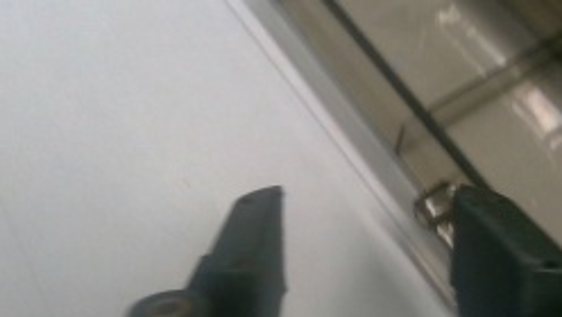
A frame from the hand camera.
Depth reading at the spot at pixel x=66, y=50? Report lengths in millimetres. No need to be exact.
roughly 174 millimeters
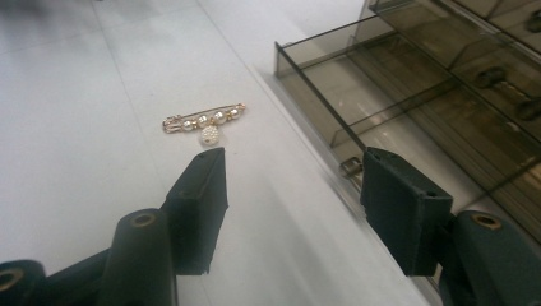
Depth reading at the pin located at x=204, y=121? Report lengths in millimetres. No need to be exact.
roughly 187 millimeters
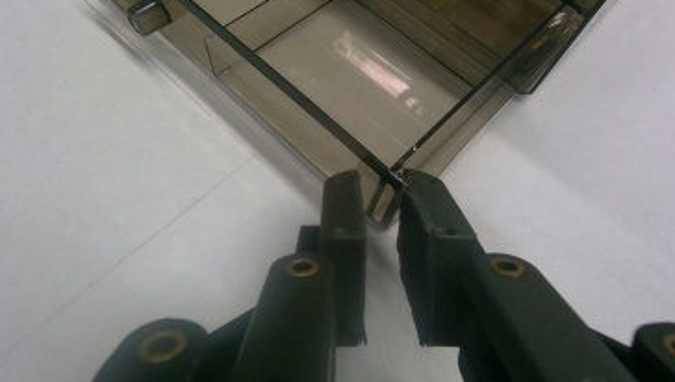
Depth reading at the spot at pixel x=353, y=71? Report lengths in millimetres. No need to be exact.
roughly 151 millimeters
